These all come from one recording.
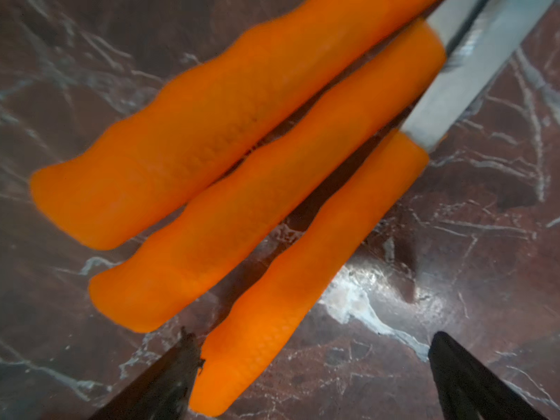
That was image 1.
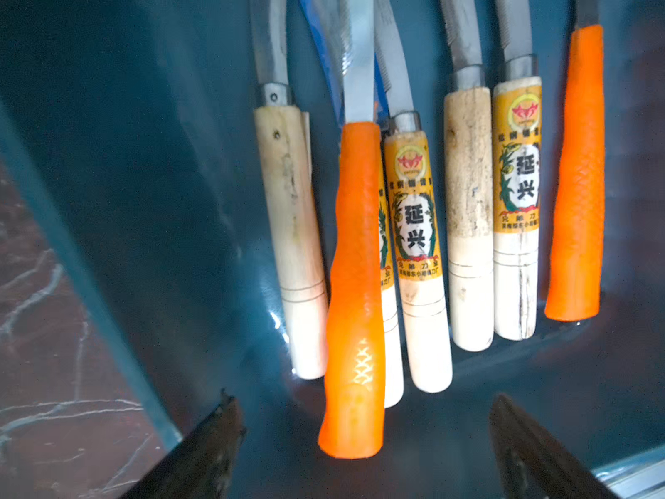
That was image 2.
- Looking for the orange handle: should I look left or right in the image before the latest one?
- left
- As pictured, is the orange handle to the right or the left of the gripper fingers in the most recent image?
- right
